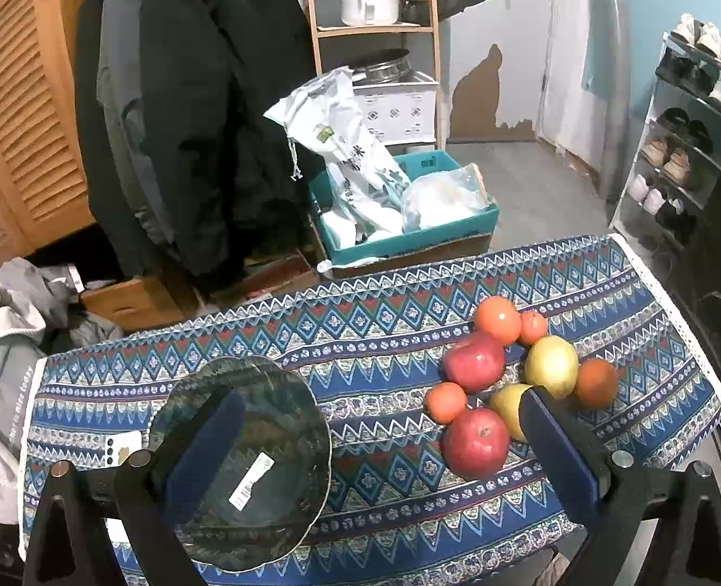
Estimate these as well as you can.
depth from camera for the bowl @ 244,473 320 mm
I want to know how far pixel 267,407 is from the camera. 355 mm
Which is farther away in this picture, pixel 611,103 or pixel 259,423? pixel 611,103
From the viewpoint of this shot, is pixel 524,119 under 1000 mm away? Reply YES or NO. NO
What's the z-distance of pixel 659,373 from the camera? 328 mm
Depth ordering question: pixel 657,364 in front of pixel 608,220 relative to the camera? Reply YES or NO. YES
